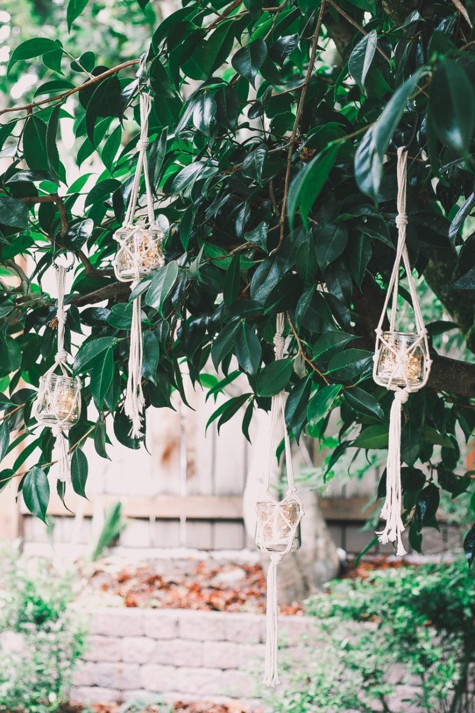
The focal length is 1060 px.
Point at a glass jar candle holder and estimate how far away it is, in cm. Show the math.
Position in the image: (401, 359)
Edge pixels: (398, 331), (403, 386)
Apparent span = √((403 - 398)² + (386 - 331)²) = 55 px
Actual span ≈ 6.3 cm
Distance from the camera = focal length · actual span / apparent span = 1060 · 6.3 / 55 = 121.4 cm
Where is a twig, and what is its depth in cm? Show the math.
Position in the image: (302, 351)
Edge pixels: (286, 314), (327, 385)
Apparent span = √((327 - 286)² + (385 - 314)²) = 82 px
Actual span ≈ 10.3 cm
Distance from the camera = focal length · actual span / apparent span = 1060 · 10.3 / 82 = 133.1 cm
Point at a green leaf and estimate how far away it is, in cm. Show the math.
Position in the image: (382, 138)
Edge pixels: (360, 189), (420, 68)
Apparent span = √((420 - 360)² + (189 - 68)²) = 135 px
Actual span ≈ 11.6 cm
Distance from the camera = focal length · actual span / apparent span = 1060 · 11.6 / 135 = 91.1 cm
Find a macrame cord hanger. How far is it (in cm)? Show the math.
Position in the image: (399, 366)
Edge pixels: (396, 549), (404, 150)
Apparent span = √((404 - 396)² + (549 - 150)²) = 399 px
Actual span ≈ 46.1 cm
Distance from the camera = focal length · actual span / apparent span = 1060 · 46.1 / 399 = 122.5 cm
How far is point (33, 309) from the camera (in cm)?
150.6
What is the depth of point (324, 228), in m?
1.257
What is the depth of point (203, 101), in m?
1.263
